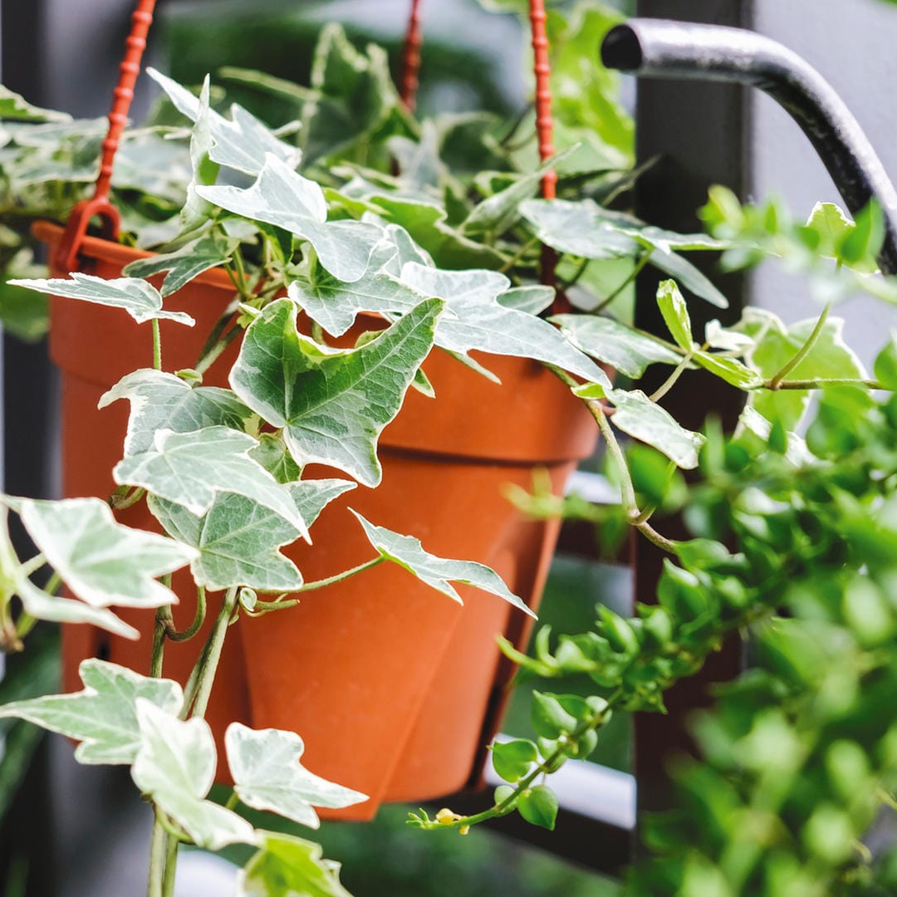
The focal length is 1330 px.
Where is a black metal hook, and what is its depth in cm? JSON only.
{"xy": [806, 112], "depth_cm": 35.2}
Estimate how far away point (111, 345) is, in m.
0.394
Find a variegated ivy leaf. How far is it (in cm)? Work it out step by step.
Pixel: (331, 385)
Edges: (236, 391), (411, 382)
Span in pixels = sqrt((411 - 236)**2 + (391 - 382)**2) = 175 px
Real span ~ 4.4 cm
Depth = focal length * real span / span in pixels = 1330 * 4.4 / 175 = 33.4 cm
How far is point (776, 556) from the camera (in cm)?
27.0
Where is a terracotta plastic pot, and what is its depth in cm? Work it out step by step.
Pixel: (379, 623)
Edges: (35, 230), (504, 694)
Span in pixels = sqrt((504 - 35)**2 + (694 - 230)**2) = 660 px
Real span ~ 20.1 cm
Depth = focal length * real span / span in pixels = 1330 * 20.1 / 660 = 40.5 cm
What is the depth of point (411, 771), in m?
0.434
